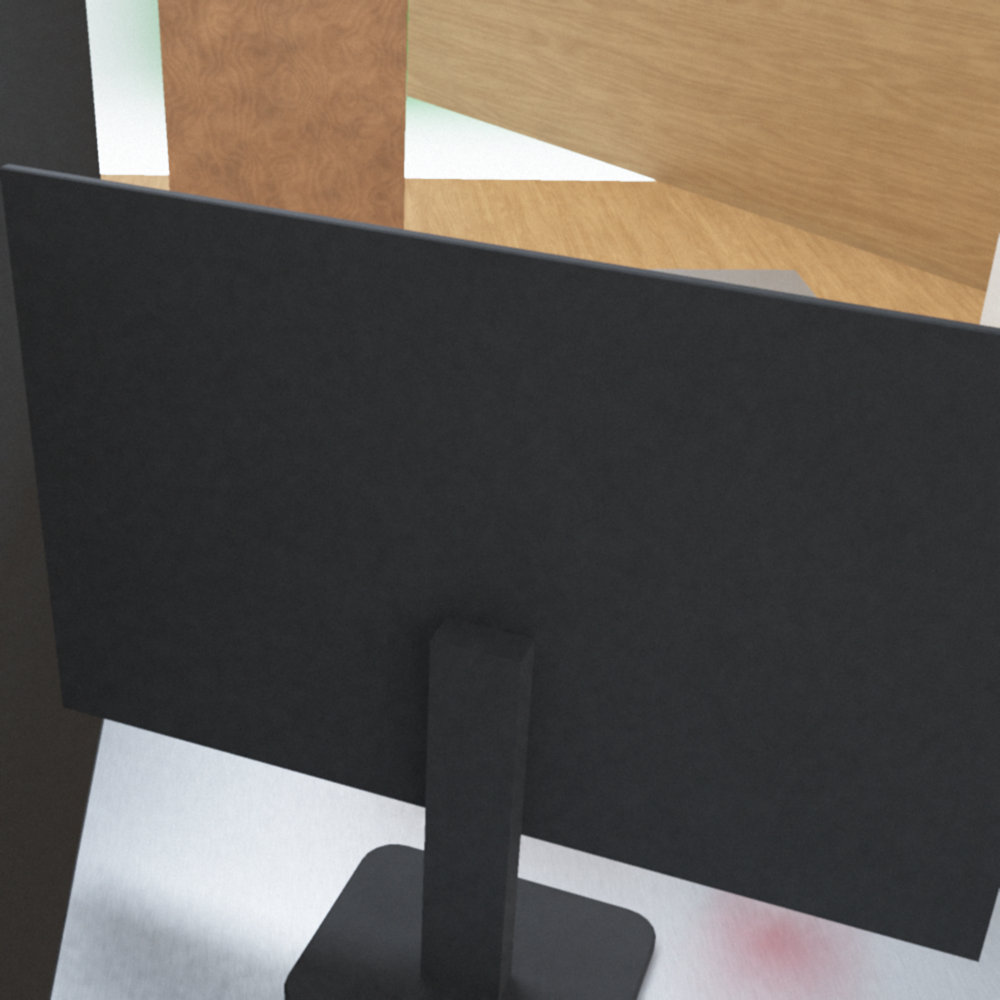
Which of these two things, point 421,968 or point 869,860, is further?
point 421,968

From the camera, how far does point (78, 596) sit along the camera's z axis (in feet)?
3.19

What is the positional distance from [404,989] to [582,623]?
303 mm

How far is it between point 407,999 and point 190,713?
9.22 inches

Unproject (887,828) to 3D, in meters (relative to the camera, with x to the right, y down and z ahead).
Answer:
(0.218, 0.185, 0.837)

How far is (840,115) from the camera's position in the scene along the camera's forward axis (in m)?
5.07

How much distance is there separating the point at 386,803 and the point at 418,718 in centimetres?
25.3

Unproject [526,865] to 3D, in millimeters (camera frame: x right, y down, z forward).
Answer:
(20, 269, 1096)

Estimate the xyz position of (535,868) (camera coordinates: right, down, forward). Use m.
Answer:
(0.026, 0.271, 1.094)

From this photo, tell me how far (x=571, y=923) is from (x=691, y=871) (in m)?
0.17

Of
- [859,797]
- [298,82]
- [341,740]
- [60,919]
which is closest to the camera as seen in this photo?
[859,797]

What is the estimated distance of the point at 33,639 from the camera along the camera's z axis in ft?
5.04

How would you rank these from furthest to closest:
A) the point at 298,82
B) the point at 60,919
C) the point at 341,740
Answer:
1. the point at 298,82
2. the point at 60,919
3. the point at 341,740

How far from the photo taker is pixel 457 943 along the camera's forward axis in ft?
3.14

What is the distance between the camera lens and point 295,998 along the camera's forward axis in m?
0.96

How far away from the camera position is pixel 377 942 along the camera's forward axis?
3.313 feet

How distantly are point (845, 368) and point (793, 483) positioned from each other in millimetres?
69

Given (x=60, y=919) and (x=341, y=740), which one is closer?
(x=341, y=740)

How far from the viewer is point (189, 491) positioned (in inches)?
35.39

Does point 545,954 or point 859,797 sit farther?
point 545,954

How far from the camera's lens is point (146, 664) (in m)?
0.98

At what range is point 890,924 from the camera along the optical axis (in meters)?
0.87

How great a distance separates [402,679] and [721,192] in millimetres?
4889
